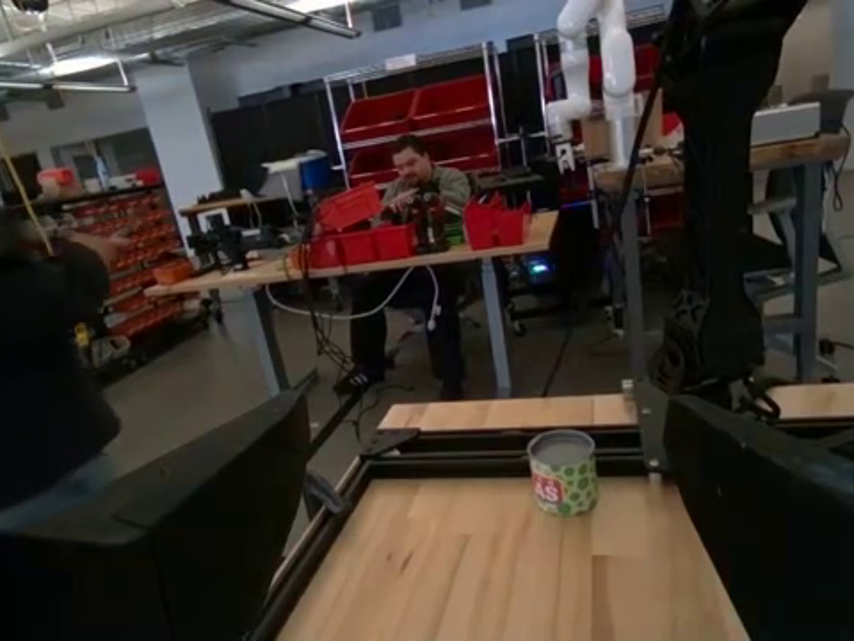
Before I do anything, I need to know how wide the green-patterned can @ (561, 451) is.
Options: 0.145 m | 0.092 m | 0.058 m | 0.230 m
0.058 m
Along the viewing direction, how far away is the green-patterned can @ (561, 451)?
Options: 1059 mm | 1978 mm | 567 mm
567 mm
